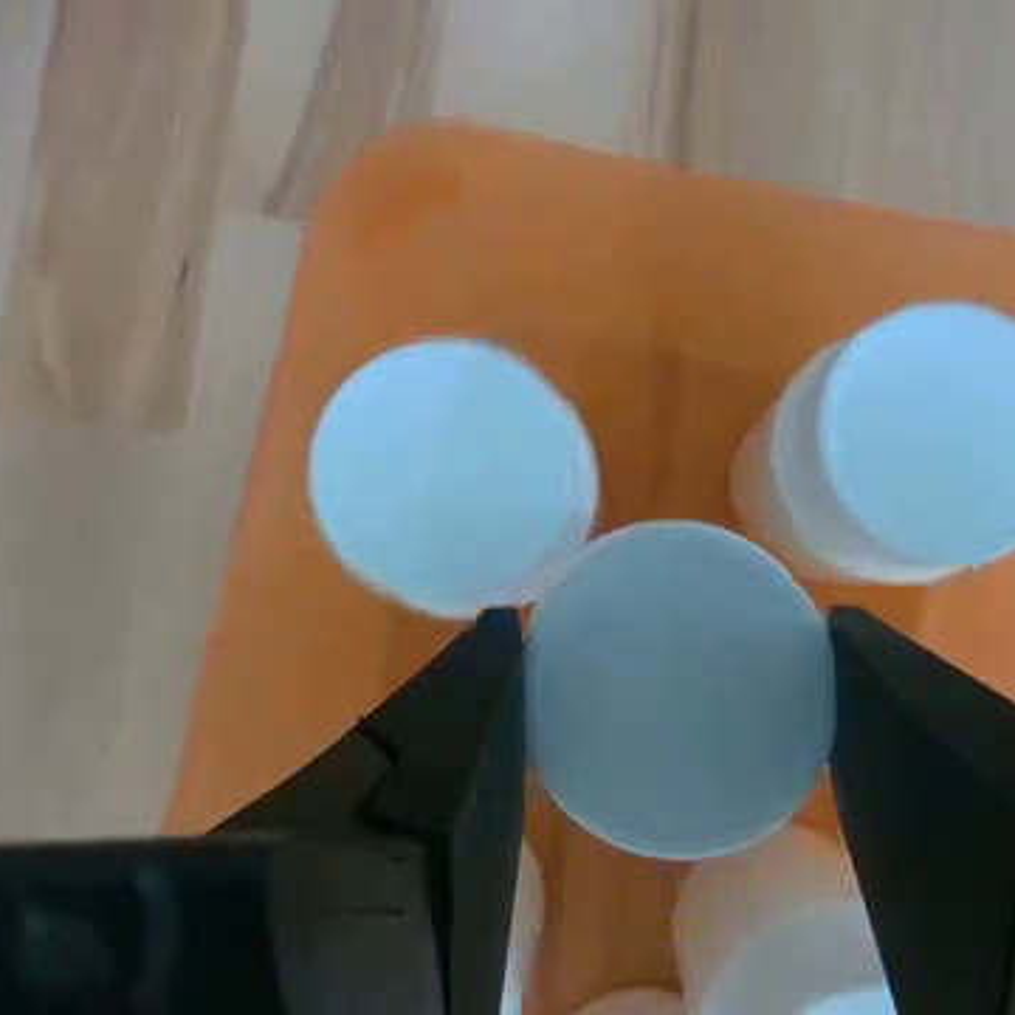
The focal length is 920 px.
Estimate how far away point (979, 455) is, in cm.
12.0
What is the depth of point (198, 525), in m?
0.193
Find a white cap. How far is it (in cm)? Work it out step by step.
Position in the image: (678, 658)
Endpoints: (679, 523), (679, 858)
Apparent span = 858 - 523 = 335 px
Actual span ≈ 3.6 cm
Depth = focal length · actual span / apparent span = 920 · 3.6 / 335 = 9.9 cm
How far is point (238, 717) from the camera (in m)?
0.189
